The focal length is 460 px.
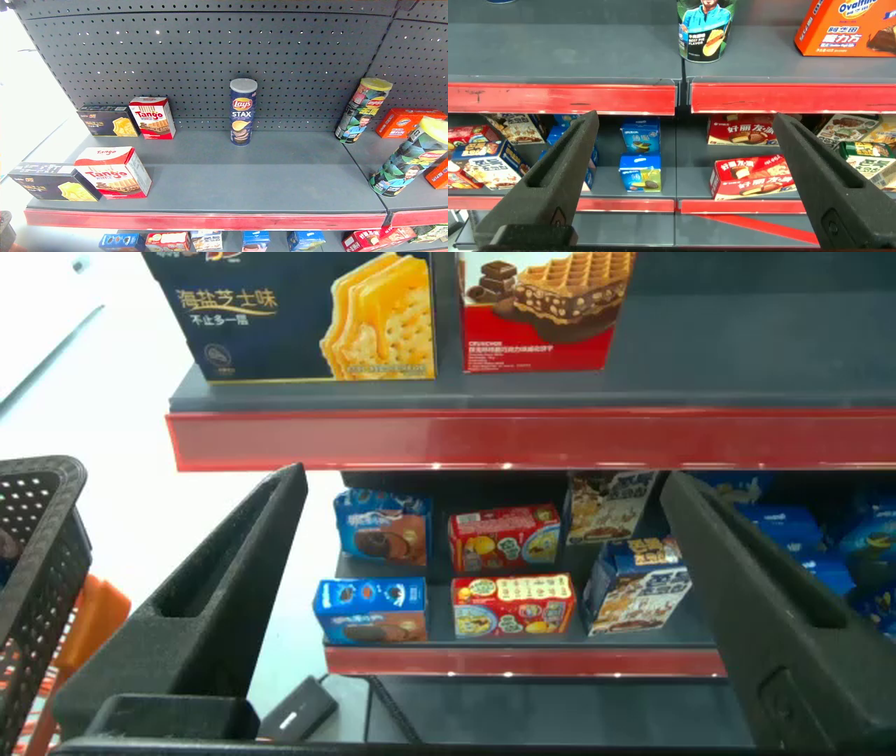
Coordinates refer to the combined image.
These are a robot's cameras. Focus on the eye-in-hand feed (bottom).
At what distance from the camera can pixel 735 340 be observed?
0.299m

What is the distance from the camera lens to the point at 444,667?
58.8 cm

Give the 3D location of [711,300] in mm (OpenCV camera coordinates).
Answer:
(191, -152, 333)

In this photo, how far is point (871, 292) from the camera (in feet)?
1.125

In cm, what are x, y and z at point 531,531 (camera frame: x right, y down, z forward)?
(10.6, 2.6, 59.0)

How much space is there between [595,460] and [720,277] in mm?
206

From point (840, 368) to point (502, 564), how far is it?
0.416 meters

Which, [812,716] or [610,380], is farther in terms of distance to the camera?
[610,380]

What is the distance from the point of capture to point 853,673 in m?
0.070

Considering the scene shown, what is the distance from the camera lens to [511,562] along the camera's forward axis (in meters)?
0.629

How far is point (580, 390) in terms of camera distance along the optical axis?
26.0 cm

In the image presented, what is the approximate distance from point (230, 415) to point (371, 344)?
0.094 meters

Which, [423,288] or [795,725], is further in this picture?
[423,288]

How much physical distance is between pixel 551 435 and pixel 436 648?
37.1 cm

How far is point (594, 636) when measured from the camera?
0.564 m

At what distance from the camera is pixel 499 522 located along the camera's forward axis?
597mm

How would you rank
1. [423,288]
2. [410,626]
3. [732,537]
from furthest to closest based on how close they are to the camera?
1. [410,626]
2. [423,288]
3. [732,537]
